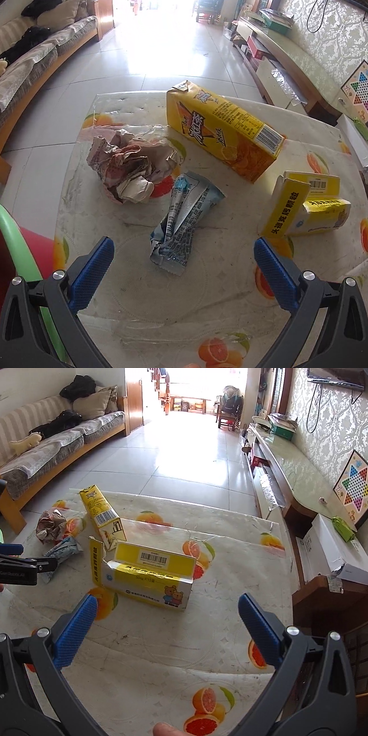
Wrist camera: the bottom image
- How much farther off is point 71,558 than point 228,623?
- 1.4 inches
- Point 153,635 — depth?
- 8.0 inches
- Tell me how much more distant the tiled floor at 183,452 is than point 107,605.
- 53.3 inches
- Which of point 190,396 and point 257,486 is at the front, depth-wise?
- Point 257,486
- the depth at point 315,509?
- 19.9 inches
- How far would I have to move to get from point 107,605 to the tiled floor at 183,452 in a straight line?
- 68.4 inches
